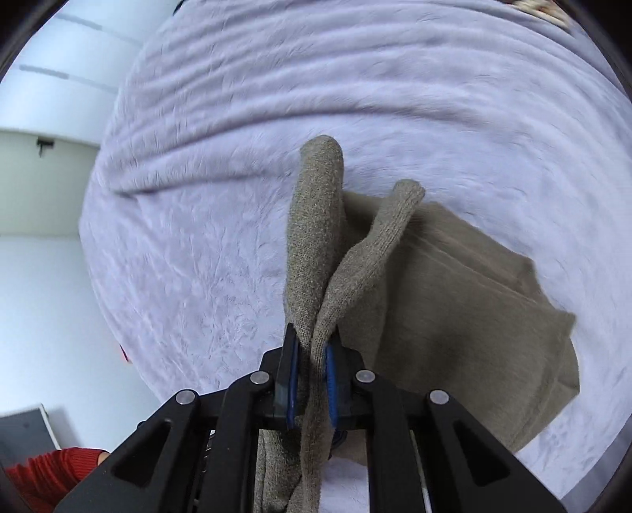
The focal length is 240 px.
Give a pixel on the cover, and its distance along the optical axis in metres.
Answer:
[237,158], 0.280 metres

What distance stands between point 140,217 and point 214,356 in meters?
0.33

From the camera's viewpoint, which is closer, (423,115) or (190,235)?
(423,115)

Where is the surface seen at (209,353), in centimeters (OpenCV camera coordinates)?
(-15.7, 13.2, 33.8)

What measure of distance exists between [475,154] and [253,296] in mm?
312

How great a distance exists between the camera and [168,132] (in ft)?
1.01

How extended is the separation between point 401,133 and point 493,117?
0.12m

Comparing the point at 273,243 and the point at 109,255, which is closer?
the point at 273,243

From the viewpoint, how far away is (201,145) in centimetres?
29.9

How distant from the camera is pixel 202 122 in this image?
0.29 meters

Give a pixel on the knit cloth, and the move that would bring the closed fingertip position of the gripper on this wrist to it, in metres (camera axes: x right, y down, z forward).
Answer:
(316,237), offset (0.002, -0.053, -0.003)

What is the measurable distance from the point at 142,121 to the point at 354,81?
384 mm

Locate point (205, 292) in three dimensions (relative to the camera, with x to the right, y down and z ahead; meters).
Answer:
(-0.157, 0.036, 0.339)

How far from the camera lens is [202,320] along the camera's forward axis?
0.34 metres

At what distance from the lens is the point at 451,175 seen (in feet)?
0.65

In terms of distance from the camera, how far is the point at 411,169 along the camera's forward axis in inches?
8.34

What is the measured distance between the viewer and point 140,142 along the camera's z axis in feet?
1.04

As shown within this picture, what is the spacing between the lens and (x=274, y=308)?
29.0 cm

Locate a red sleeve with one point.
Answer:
(51,470)

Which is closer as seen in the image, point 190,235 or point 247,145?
point 247,145
